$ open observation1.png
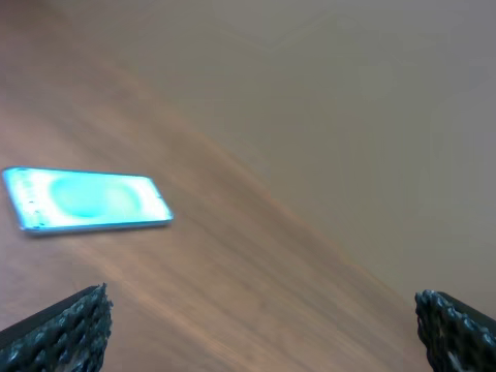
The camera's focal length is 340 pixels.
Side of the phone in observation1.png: left.
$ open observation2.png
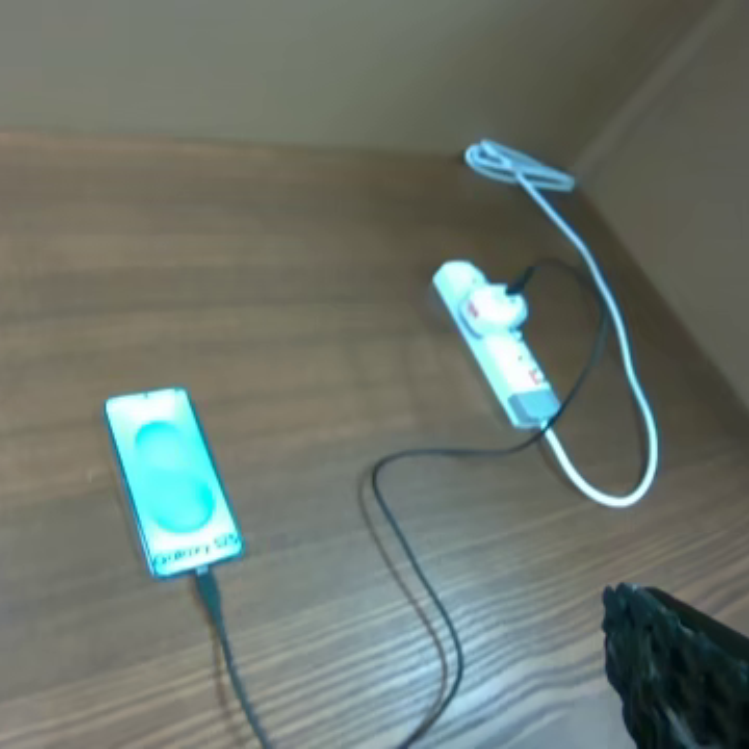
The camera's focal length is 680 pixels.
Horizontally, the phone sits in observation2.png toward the left.
